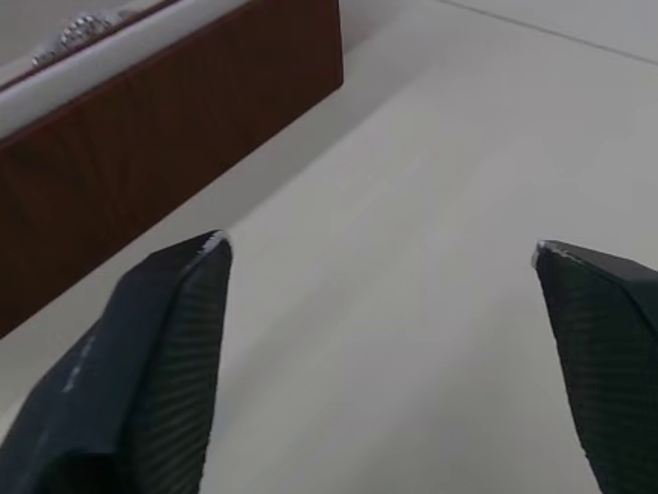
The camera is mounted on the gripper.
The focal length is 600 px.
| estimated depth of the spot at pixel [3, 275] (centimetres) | 15.5 |
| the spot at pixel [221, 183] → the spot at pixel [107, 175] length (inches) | 1.7 |
